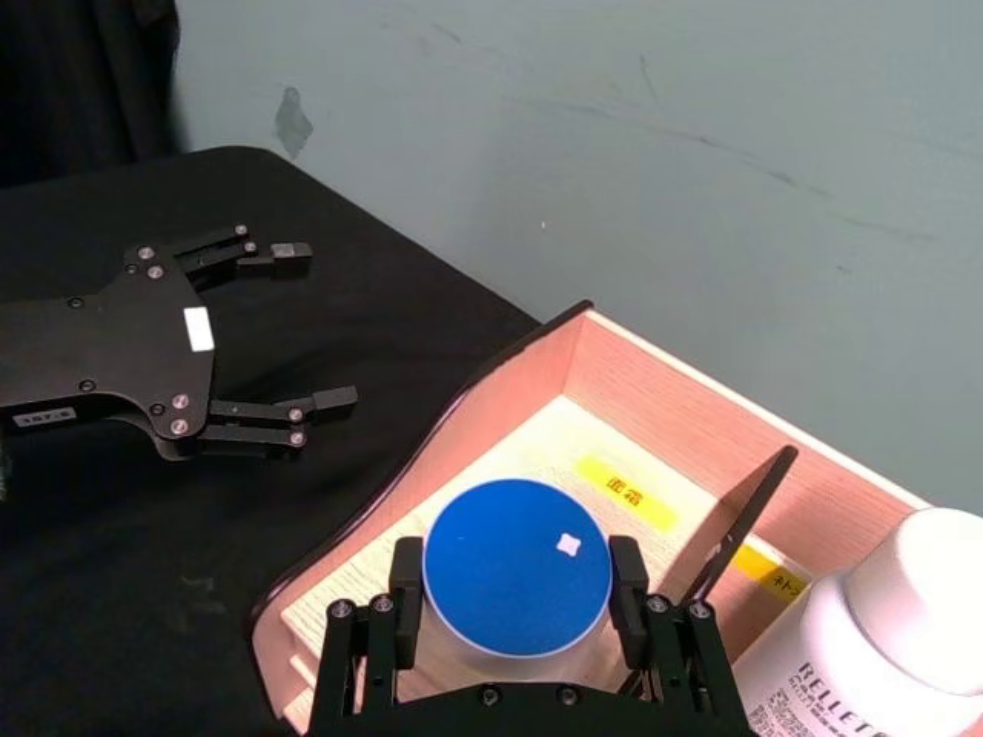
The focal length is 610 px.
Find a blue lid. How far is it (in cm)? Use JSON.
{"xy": [516, 561], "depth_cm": 15.0}
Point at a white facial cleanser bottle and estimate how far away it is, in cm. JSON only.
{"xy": [876, 653], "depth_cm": 14.2}
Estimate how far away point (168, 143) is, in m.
0.781
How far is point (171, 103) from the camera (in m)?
0.807
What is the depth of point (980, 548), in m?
0.136
